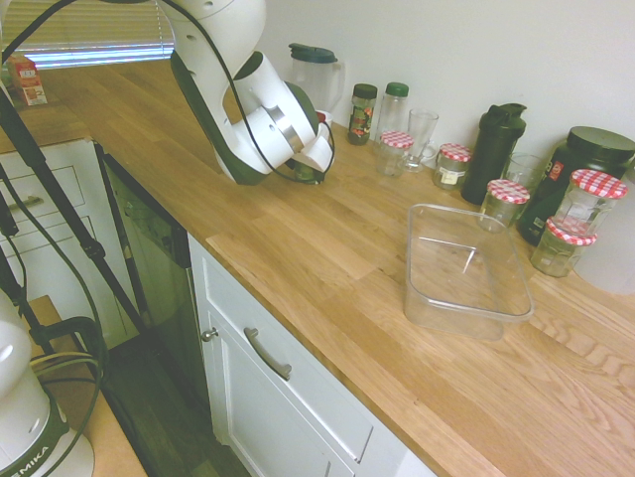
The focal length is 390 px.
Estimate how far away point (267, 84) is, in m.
0.620
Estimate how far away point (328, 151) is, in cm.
76.3
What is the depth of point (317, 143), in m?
0.742
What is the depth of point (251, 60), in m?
0.614
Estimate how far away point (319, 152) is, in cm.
74.6
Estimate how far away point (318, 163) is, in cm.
75.6
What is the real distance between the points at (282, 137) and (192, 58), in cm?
20.9
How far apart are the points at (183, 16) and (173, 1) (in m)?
0.016
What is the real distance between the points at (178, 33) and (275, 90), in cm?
22.8
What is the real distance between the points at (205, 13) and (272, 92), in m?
0.205
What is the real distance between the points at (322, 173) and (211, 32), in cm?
45.3
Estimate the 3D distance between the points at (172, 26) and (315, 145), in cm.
35.2
